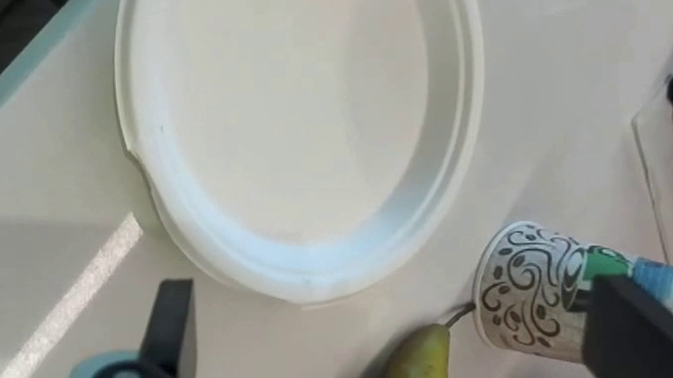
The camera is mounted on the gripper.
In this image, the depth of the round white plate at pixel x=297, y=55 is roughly 35.9cm.
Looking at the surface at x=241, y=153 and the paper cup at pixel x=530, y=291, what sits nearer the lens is the surface at x=241, y=153.
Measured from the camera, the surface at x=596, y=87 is 52.3cm away.
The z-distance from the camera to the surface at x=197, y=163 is 32.9cm.
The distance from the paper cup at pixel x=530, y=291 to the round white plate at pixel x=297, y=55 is 20.5cm.
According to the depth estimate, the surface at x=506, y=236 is 47.6cm from the camera.
